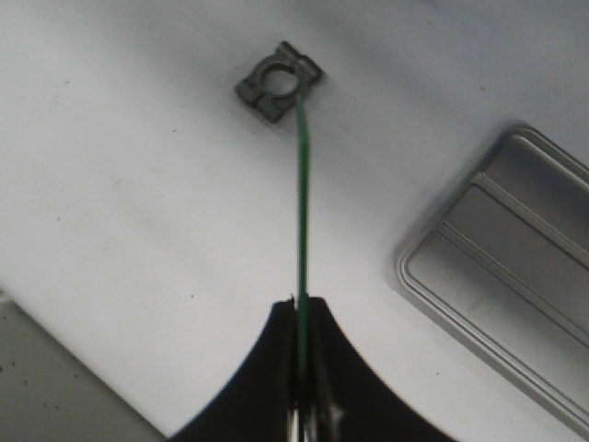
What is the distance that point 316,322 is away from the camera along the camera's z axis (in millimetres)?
98

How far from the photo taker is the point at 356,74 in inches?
13.43

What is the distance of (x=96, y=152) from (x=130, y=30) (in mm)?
98

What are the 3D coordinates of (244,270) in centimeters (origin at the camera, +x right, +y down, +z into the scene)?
(-3.4, 4.3, 32.4)

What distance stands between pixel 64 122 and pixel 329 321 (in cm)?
31.4

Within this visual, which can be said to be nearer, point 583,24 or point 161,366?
point 161,366

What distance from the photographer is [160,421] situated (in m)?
0.311

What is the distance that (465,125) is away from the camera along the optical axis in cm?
33.3

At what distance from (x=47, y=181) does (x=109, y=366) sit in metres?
0.141

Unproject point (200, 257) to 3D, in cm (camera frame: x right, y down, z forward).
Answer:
(-6.6, 3.4, 32.6)

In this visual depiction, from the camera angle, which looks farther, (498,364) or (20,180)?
(20,180)

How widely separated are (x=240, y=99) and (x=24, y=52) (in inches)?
6.73

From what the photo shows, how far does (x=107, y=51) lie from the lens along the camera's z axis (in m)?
0.349

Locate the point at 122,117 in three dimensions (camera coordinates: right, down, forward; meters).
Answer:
(-0.126, -0.070, 0.341)

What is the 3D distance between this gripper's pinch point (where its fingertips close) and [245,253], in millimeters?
212

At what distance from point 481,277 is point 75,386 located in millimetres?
293

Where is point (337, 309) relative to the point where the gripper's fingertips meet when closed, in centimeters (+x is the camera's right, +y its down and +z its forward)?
(2.9, 3.8, 20.2)

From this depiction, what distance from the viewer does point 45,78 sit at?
13.66 inches

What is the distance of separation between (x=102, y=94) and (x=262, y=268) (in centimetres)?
17.8

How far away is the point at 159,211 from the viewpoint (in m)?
0.331

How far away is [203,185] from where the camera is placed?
333mm

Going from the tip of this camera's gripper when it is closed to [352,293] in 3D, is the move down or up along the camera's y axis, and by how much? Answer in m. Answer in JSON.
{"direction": "down", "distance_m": 0.026}

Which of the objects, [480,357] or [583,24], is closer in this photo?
[480,357]

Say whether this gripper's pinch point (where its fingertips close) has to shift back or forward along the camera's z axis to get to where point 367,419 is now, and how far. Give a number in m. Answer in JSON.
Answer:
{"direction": "back", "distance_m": 0.051}

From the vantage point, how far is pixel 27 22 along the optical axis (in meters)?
0.354
